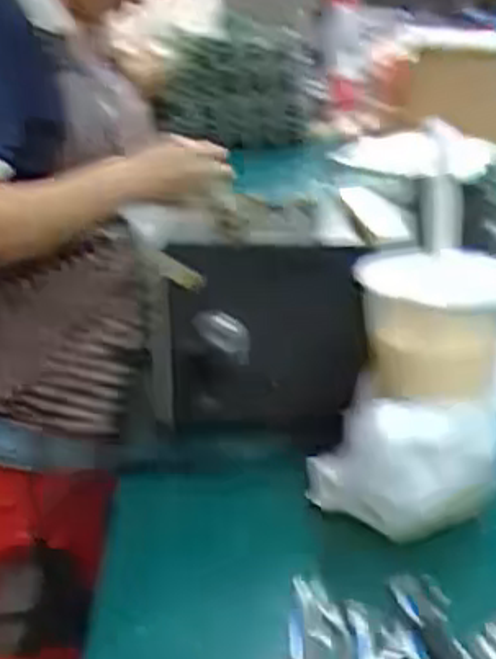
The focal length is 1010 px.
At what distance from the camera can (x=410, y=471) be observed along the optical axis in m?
0.509

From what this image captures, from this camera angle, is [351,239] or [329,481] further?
[351,239]

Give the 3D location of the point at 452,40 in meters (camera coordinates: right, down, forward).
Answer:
(0.318, -0.446, 1.593)

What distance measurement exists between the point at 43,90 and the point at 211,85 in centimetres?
55.7

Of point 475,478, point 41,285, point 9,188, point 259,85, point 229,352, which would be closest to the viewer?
point 475,478

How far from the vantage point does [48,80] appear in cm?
97.9

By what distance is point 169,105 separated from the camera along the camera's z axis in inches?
63.35

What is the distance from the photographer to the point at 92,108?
113.6 centimetres

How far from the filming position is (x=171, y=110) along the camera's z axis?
5.261 ft

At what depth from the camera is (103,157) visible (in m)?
1.066

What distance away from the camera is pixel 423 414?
49.4 centimetres

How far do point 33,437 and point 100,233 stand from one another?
242mm

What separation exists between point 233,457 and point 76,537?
63.1cm

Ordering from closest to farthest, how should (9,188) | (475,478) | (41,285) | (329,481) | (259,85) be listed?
(475,478) → (329,481) → (9,188) → (41,285) → (259,85)

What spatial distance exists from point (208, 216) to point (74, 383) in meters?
0.483

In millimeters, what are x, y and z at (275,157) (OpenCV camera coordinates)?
(42, -248, 1503)

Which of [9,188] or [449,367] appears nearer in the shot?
[449,367]

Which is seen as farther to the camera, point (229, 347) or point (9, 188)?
point (9, 188)

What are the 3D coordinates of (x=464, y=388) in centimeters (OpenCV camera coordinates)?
(12.1, 3.3, 56.0)

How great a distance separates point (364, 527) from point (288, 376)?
11.7 cm

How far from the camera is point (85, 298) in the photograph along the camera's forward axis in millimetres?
1104

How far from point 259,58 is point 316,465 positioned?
3.382ft

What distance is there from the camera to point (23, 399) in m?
1.131
